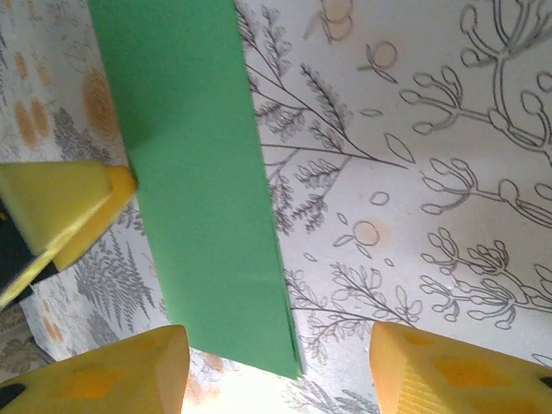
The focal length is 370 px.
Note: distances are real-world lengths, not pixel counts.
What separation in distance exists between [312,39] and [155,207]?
0.430ft

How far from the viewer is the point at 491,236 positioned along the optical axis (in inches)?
3.77

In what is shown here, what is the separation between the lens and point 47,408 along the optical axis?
58 millimetres

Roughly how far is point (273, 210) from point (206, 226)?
46mm

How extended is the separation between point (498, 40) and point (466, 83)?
0.011m

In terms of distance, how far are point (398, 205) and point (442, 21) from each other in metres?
0.050

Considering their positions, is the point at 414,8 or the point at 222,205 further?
the point at 222,205

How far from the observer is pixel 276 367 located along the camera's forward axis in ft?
0.587

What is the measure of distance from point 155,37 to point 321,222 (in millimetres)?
108

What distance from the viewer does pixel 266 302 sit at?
16.7 cm

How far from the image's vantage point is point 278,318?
0.542ft

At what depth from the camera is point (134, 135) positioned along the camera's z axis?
0.193m

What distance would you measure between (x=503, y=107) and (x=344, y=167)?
0.155 ft

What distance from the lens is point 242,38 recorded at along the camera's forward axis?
0.128m

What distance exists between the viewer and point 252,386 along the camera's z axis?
20.0 centimetres

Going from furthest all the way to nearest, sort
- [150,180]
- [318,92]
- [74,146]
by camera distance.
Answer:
[74,146] > [150,180] > [318,92]

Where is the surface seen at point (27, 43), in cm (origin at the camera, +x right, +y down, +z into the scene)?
(-17.3, -11.4, 25.0)

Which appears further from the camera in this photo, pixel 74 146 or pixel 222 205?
pixel 74 146

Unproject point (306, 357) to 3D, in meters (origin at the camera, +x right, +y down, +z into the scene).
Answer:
(0.014, 0.067, 0.162)

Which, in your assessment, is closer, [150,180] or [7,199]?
[7,199]

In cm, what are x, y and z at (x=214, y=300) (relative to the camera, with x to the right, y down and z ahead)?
(-3.3, 5.0, 19.5)

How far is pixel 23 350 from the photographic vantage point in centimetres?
66.3

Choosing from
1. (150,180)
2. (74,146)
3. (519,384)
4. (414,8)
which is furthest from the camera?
(74,146)
